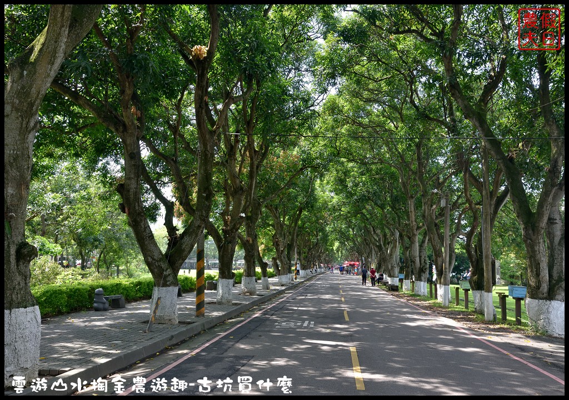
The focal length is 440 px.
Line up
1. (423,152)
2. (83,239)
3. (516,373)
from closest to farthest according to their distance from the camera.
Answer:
(516,373) → (423,152) → (83,239)

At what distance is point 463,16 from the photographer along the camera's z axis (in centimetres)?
1337

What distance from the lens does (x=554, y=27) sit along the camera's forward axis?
10.2 meters

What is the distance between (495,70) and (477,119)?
92.1 inches

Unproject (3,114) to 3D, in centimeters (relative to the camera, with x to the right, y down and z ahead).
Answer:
(-393, -119, 616)

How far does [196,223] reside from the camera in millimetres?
12820

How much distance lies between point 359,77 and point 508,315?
42.2 ft

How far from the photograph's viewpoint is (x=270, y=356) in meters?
8.16

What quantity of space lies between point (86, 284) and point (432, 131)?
1450cm

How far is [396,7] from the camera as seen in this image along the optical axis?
43.5ft

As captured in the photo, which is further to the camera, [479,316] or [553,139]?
[479,316]

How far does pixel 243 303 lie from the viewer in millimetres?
18484

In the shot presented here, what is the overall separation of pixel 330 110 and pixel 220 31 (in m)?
9.45

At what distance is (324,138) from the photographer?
893 inches

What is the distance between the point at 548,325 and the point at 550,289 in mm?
940

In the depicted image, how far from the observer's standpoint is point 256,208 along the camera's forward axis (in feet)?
76.4

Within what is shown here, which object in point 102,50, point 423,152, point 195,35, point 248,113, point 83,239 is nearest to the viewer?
point 102,50

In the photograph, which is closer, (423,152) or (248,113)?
(248,113)

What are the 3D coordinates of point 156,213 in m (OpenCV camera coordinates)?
(-5.88, 0.60, 20.33)

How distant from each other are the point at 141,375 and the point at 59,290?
877 cm

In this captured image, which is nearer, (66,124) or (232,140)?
(66,124)

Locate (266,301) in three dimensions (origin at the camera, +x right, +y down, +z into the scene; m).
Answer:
(-0.89, 5.15, 22.39)

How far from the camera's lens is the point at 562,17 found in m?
9.96
